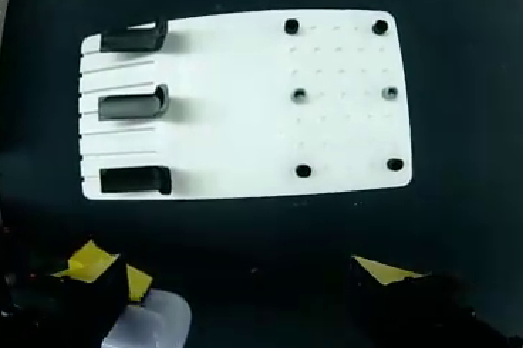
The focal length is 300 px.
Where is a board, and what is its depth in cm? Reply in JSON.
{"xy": [232, 66], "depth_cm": 24.3}
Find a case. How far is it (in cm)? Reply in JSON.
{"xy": [149, 327], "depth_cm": 10.4}
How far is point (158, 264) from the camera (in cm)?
25.9
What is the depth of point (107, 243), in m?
0.263
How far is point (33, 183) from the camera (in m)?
0.272
